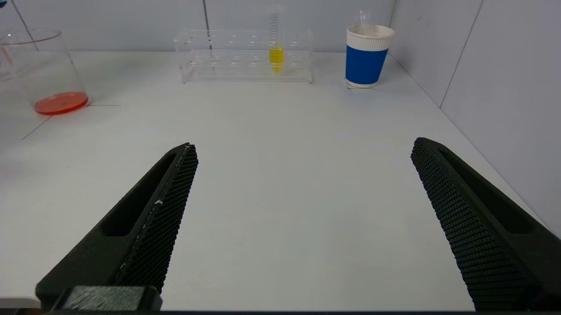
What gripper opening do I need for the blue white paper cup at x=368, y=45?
6.1 centimetres
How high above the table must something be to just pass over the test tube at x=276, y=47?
7.4 centimetres
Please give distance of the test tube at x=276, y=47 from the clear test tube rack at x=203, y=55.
13.5 centimetres
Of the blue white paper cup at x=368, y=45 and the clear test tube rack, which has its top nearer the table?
the clear test tube rack
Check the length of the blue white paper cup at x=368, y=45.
11.1 centimetres
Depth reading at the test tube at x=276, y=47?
49.5 centimetres
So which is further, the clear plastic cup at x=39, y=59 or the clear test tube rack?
the clear test tube rack
